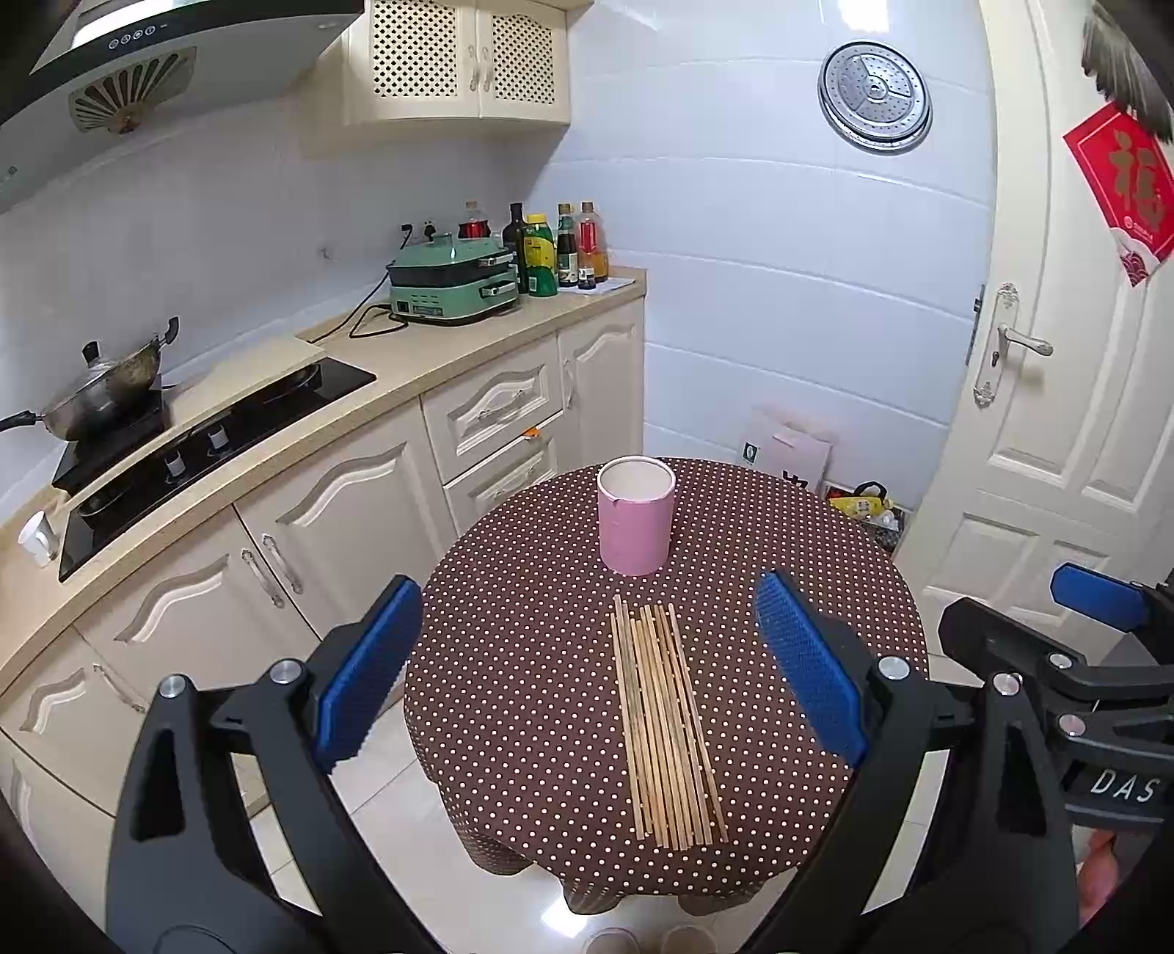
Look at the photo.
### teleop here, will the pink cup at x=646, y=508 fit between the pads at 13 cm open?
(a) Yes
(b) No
(a) Yes

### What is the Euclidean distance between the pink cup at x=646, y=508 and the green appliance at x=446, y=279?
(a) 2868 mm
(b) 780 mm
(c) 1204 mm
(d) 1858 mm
(b) 780 mm

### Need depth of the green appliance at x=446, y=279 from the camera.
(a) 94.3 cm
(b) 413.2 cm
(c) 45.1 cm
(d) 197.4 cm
(a) 94.3 cm

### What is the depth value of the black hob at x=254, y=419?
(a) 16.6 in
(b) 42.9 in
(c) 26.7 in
(c) 26.7 in

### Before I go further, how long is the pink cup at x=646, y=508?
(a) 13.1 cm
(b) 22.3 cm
(a) 13.1 cm

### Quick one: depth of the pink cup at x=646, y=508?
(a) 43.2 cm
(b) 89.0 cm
(a) 43.2 cm

